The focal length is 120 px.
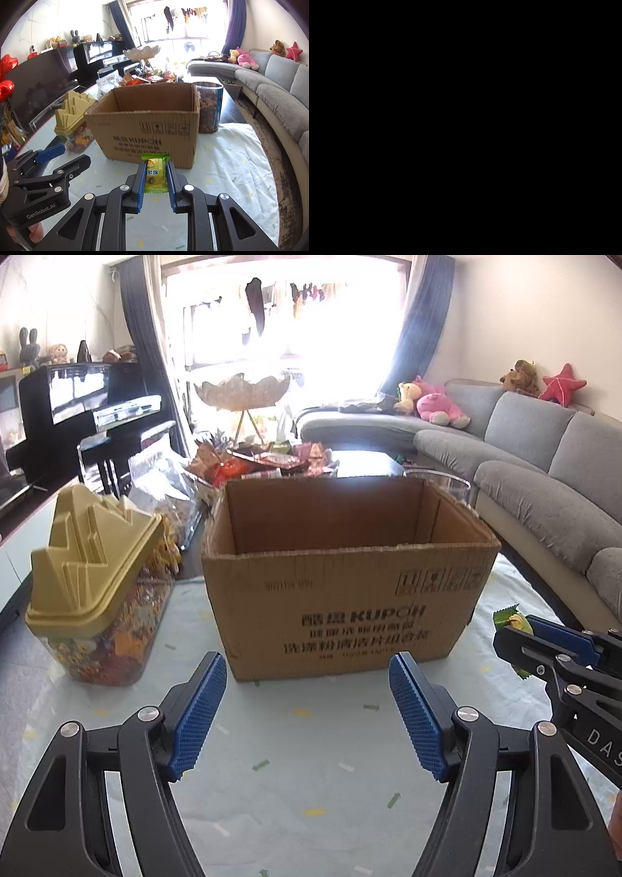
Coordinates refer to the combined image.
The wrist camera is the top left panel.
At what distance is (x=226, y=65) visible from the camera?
1.339 m

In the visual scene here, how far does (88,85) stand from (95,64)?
32.7 cm

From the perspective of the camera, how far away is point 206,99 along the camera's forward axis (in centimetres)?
28.4

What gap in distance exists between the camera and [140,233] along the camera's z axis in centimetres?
15.8

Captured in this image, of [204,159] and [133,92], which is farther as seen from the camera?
[133,92]

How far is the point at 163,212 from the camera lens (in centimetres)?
18.8

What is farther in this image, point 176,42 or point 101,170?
point 176,42

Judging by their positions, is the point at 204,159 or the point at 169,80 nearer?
the point at 204,159

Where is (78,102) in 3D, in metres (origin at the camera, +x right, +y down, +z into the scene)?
(-0.264, -0.102, 0.330)

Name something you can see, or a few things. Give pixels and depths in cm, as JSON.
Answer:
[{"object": "open cardboard box", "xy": [146, 126], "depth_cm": 19.5}, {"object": "white confetti cloth", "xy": [231, 154], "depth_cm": 26.4}]

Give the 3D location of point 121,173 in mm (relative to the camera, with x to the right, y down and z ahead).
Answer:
(-84, 99, 272)

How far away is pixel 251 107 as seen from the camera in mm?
1140

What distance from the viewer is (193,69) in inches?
61.46

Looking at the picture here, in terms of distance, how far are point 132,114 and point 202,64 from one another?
69.77 inches

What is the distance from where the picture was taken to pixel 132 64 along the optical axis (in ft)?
6.570

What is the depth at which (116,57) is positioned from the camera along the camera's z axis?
159.3 cm

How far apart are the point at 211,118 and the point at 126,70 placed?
6.512ft

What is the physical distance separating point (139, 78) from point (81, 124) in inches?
12.56
